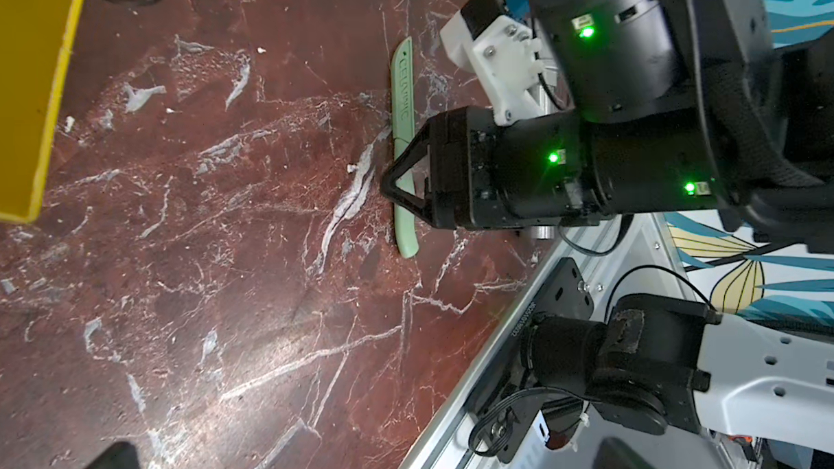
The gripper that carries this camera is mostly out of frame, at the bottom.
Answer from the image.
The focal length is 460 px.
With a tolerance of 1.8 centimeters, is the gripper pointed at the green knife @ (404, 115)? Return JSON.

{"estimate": false}

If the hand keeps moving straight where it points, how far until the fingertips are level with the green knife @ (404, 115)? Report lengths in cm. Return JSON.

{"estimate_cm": 30.6}

